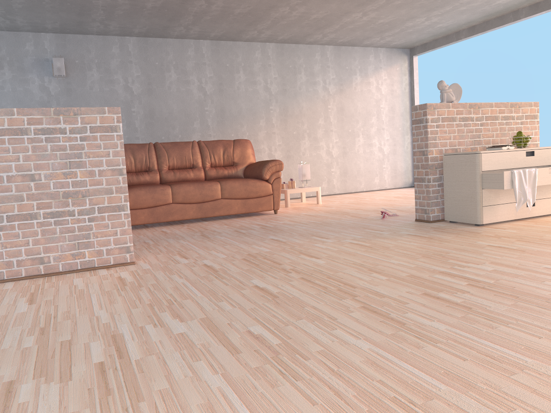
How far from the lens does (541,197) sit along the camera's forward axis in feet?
13.6

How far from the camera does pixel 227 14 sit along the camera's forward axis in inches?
231

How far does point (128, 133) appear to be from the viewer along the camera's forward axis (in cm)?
667

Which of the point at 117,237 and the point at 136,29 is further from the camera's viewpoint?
the point at 136,29

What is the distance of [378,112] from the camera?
8.32 metres

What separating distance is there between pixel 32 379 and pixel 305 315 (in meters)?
1.00

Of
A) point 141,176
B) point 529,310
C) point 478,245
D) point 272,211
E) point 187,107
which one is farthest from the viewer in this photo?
point 187,107

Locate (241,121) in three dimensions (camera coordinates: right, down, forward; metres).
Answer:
(-0.52, -1.31, 7.32)

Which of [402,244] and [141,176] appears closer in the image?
[402,244]

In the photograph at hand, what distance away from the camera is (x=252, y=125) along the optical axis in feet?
24.3

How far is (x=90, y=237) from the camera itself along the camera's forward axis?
312 cm

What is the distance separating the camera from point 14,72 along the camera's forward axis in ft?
19.9

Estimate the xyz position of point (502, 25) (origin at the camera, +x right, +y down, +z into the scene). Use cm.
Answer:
(319, -256, 672)

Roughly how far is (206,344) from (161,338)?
21 cm

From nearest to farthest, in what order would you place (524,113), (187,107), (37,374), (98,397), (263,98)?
(98,397), (37,374), (524,113), (187,107), (263,98)

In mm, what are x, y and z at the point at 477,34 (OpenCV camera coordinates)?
(3023, -2579, 7159)

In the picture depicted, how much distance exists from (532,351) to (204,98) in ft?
20.4

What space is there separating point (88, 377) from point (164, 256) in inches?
78.5

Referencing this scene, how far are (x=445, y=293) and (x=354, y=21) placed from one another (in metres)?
5.28

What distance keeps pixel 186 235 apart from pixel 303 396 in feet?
10.7

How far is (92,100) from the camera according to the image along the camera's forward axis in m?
6.45

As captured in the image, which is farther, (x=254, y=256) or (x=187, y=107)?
(x=187, y=107)

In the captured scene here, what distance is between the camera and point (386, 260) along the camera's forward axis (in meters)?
2.88
